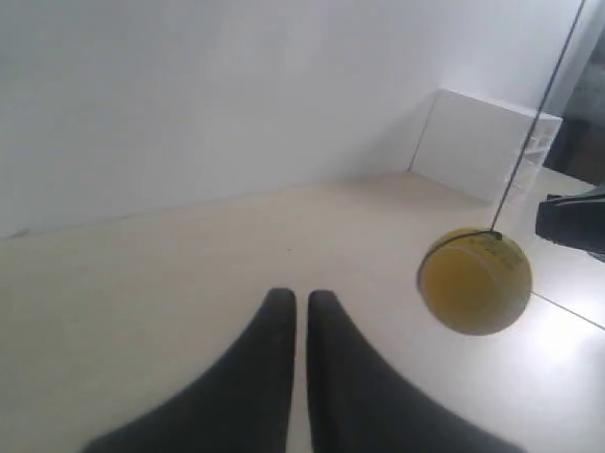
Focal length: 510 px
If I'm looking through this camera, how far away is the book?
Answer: I don't see a book.
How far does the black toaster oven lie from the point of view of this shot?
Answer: No black toaster oven in view, so I can't say.
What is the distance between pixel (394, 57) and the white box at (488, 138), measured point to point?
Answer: Roughly 35.3 cm
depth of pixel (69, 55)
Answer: Roughly 56.3 cm
